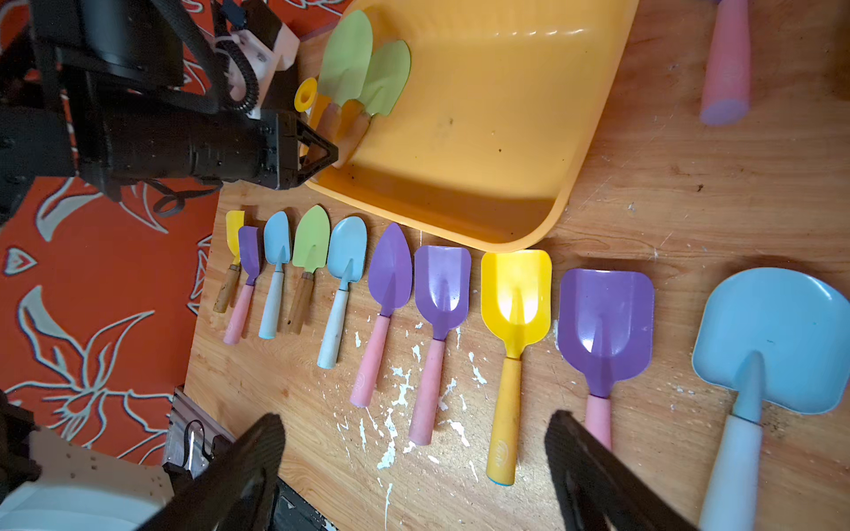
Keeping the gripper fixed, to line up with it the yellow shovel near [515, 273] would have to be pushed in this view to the left.
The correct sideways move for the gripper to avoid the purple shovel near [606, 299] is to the left.
